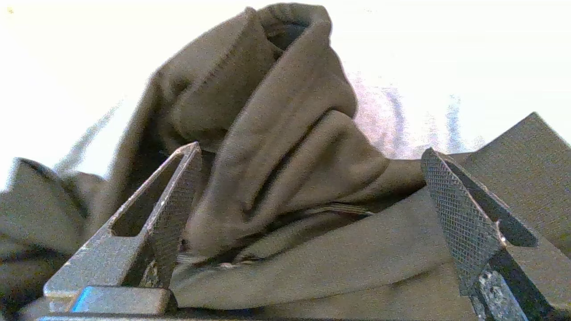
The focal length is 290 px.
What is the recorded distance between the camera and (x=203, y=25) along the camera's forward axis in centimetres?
35.0

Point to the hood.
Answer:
[267,89]

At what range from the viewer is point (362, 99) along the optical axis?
0.290 metres
